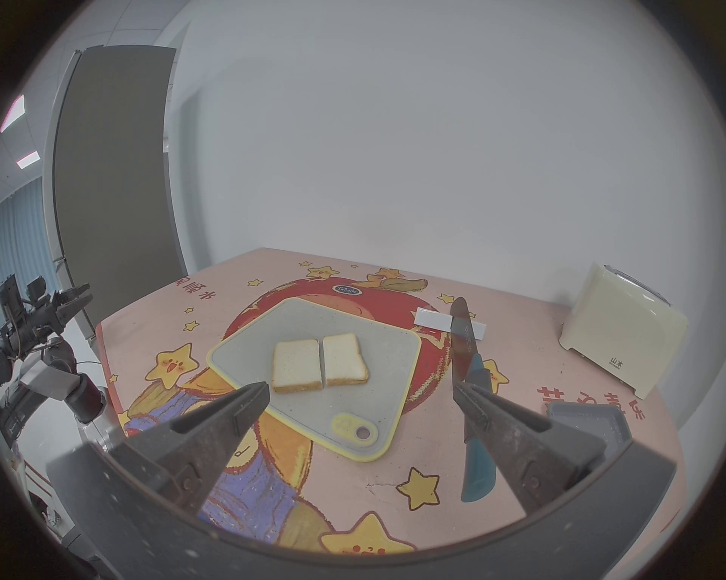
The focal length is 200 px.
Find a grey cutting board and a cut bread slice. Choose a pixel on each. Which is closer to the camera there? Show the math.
Grey cutting board: at (361, 401), depth ≈ 20.9 cm
Cut bread slice: at (344, 369), depth ≈ 24.4 cm
Depths: 20.9 < 24.4
Answer: grey cutting board
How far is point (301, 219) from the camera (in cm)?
64.6
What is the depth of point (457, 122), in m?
0.339
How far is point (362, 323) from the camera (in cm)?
34.5
